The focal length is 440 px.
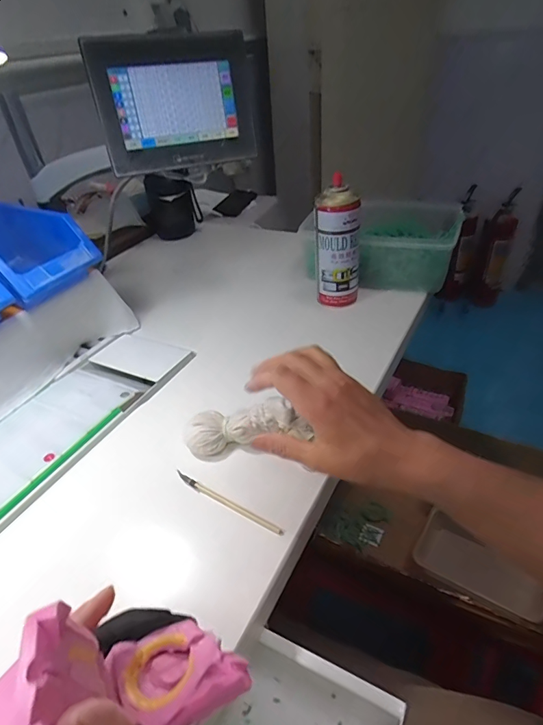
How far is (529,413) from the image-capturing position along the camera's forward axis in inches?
66.77

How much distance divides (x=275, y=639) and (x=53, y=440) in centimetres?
31.4

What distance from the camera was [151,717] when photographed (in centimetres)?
20.6

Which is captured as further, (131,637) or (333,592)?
(333,592)

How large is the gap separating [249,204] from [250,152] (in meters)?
0.690

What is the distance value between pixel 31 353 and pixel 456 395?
132.1cm

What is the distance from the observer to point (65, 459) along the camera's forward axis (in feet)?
1.552

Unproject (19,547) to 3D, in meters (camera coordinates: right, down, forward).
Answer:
(-0.344, 0.255, 0.592)

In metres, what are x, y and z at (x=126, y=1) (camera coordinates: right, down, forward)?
(-0.364, -0.905, 1.146)

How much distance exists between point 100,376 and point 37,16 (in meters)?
1.228

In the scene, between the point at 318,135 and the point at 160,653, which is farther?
the point at 318,135

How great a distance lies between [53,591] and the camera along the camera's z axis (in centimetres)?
59.4

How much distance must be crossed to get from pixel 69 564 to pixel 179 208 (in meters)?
0.718

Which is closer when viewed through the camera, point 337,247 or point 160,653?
point 160,653

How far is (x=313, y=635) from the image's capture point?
483mm

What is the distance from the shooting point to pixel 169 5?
119.2 cm

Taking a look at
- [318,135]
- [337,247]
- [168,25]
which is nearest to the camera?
[337,247]

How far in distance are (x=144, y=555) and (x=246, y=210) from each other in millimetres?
952

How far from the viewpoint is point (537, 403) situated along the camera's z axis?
165.7 centimetres

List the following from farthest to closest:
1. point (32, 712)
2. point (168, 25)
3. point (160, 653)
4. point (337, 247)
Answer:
point (168, 25)
point (337, 247)
point (160, 653)
point (32, 712)

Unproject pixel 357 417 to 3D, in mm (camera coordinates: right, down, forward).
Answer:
(64, 41, 321)

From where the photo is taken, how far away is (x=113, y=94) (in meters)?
0.548

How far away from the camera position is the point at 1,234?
2.113 feet
